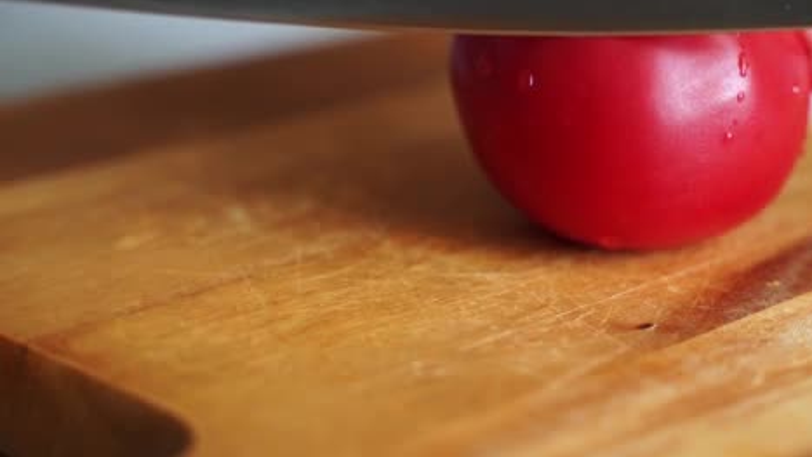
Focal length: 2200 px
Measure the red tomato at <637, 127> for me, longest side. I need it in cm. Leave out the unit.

6.7

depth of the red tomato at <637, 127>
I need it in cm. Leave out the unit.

42.7

